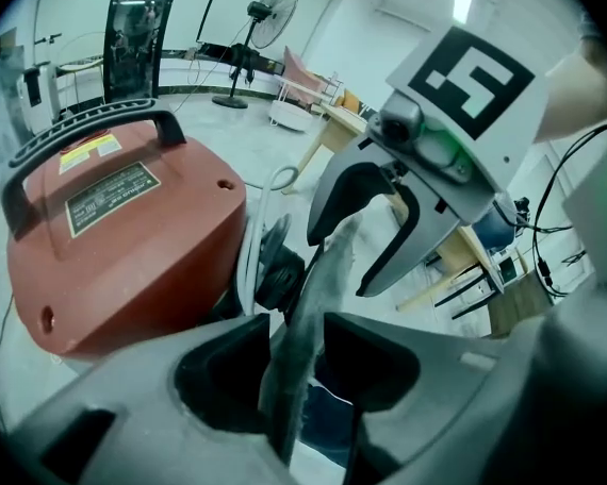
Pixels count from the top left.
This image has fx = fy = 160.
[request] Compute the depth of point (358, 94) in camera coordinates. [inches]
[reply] Depth: 96.0in.
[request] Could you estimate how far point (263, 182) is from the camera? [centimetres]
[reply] Depth: 81.2cm.
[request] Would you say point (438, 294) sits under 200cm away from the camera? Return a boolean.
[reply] true
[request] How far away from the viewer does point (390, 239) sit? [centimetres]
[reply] Looks like 104.1cm.
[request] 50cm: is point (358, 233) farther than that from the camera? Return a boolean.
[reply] true
